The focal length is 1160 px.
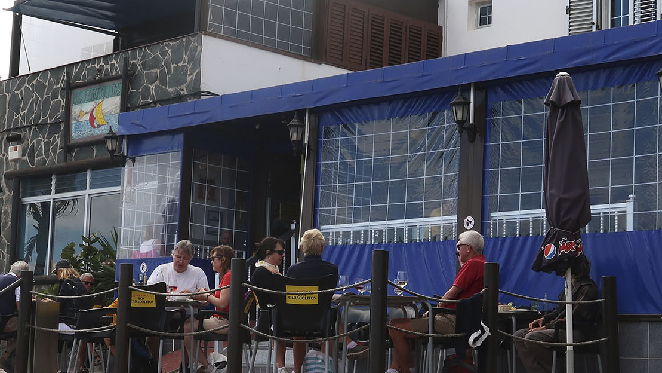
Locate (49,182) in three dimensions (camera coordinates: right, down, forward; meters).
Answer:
(-4.85, -0.07, 19.90)

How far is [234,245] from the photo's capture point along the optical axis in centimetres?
1637

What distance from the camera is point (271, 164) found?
54.3ft

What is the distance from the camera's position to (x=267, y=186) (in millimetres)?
16494

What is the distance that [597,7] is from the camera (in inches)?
748

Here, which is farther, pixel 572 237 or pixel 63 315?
pixel 63 315

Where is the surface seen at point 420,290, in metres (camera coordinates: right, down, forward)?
(0.92, 1.07, 12.08)

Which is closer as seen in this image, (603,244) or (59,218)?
(603,244)

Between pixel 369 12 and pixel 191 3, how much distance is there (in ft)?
10.1

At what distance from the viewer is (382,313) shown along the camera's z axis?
8311 mm

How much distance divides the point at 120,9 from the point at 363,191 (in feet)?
30.2

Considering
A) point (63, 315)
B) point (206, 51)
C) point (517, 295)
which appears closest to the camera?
point (517, 295)

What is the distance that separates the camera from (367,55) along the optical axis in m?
19.7

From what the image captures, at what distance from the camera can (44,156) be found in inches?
778

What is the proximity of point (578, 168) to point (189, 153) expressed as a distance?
6762mm

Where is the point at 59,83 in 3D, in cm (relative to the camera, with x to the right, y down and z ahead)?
(-463, -175, 1965)

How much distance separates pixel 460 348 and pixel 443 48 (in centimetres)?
1220

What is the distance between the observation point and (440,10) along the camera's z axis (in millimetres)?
21311

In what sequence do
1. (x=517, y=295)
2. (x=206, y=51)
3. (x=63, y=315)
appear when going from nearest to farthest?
(x=517, y=295) → (x=63, y=315) → (x=206, y=51)

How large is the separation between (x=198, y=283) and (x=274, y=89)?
3.47 meters

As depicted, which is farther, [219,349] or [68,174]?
[68,174]

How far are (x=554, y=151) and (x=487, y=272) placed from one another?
157 centimetres

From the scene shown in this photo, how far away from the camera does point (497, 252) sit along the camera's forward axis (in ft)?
37.6
